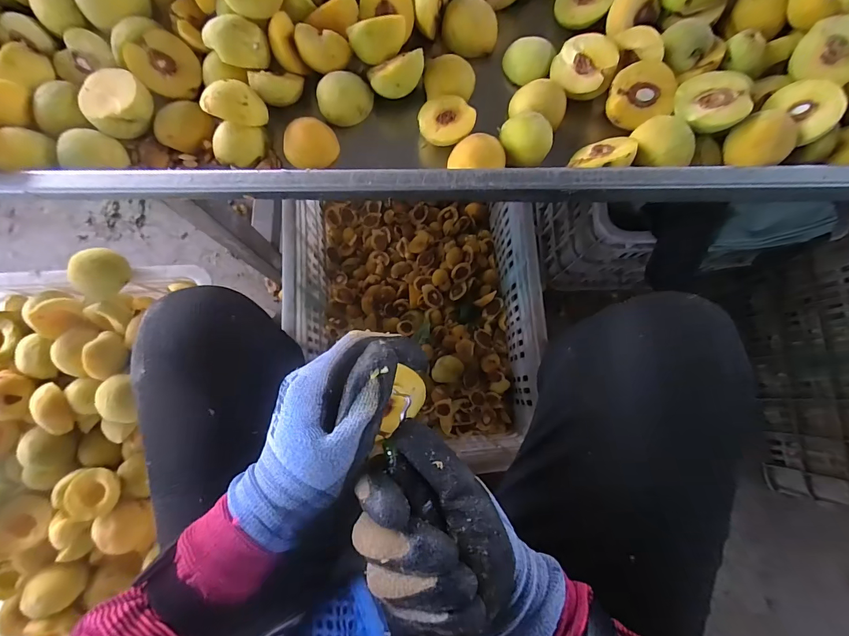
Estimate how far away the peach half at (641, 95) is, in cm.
40.0
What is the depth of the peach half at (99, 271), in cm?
49.2
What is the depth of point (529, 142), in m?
0.378
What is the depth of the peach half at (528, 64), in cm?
43.0
